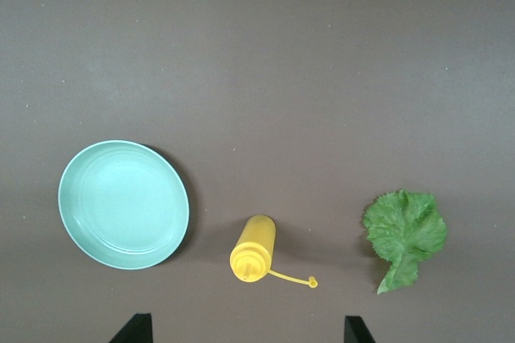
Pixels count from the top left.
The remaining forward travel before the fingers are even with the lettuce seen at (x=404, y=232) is 12.7 inches.
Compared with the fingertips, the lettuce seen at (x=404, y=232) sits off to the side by 8.3 inches right.
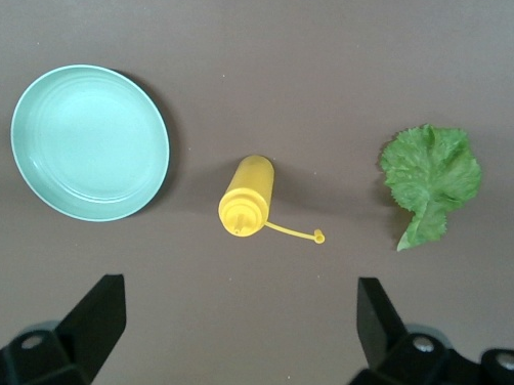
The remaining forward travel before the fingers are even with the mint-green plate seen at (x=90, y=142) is 13.7 inches.
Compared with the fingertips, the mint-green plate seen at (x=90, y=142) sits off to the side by 8.5 inches left.
